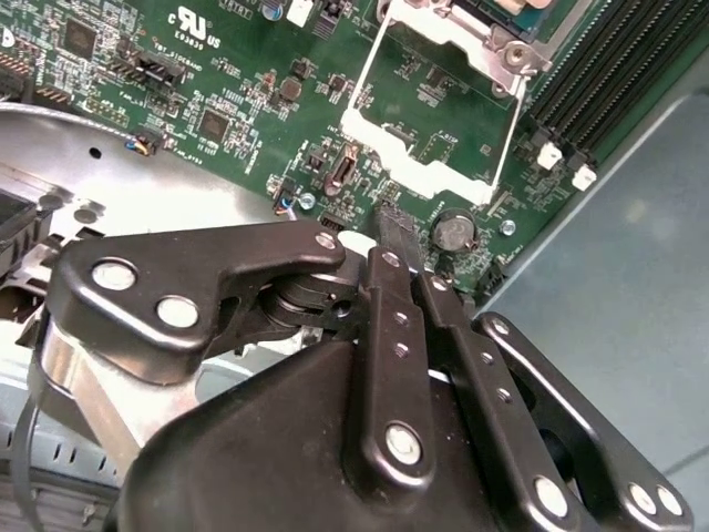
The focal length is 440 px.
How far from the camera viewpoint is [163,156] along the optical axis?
0.213 meters

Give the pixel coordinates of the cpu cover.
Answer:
(389, 135)

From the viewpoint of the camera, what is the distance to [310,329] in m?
0.130

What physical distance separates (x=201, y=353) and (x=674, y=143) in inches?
7.66

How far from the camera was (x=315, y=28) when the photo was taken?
0.505 ft

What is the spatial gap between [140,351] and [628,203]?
191 millimetres

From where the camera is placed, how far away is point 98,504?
0.201 metres

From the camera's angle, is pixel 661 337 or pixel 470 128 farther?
pixel 470 128

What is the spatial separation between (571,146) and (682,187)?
0.043 metres

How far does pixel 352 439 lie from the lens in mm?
66

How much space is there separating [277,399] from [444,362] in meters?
0.048

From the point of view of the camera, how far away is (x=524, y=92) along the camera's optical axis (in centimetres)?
18.4

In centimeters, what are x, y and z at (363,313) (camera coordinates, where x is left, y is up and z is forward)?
(-0.2, -1.1, 10.0)

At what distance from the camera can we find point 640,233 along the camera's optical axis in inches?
6.71

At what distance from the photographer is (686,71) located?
0.179m

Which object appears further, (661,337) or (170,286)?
(661,337)

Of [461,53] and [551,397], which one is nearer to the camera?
[551,397]

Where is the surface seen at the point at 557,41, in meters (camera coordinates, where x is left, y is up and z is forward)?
(-0.081, 0.087, 0.171)
